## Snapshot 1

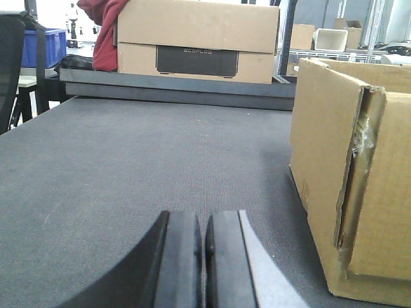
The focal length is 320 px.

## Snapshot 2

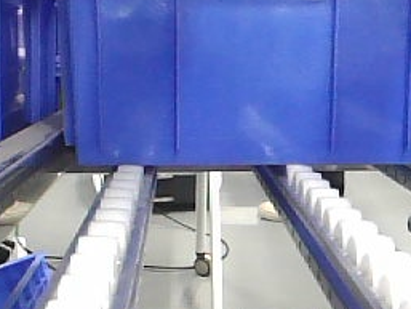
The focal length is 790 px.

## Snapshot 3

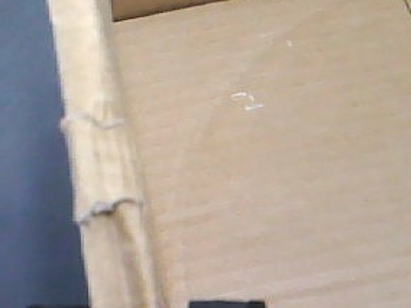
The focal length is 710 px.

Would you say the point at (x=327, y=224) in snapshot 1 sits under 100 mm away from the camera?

Nope

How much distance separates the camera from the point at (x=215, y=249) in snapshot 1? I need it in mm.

In camera coordinates, the point at (x=215, y=249) in snapshot 1 has a depth of 83 mm.

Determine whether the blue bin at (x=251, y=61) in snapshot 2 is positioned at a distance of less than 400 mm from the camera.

Nope

